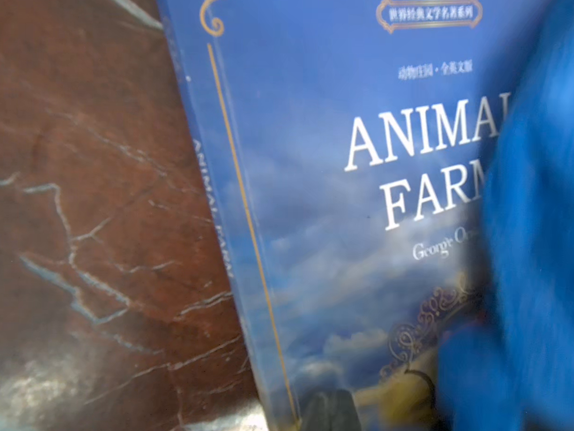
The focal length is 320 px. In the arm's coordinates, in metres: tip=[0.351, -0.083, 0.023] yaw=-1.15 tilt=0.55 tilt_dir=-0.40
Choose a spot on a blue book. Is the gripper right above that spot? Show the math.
Blue book: at (344, 143)
Going straight down, the gripper lands at: (322, 391)
Offset right in the image ≈ 0.007 m
Offset up in the image ≈ 0.075 m
Image right, in the arm's axes = (cos(yaw), sin(yaw)) = (cos(-1.15), sin(-1.15)) = (0.408, -0.913)
Image up, in the arm's axes = (-sin(yaw), cos(yaw)) = (0.913, 0.408)
Move = offset right * image right + offset up * image up = 0.007 * (0.408, -0.913) + 0.075 * (0.913, 0.408) = (0.071, 0.024) m
Target = tip + move = (0.351, -0.083) + (0.071, 0.024) = (0.422, -0.059) m
Length of the move = sqrt(0.071^2 + 0.024^2) = 0.075 m
Lined up (within 0.02 m)? 0.075 >= 0.02, so no
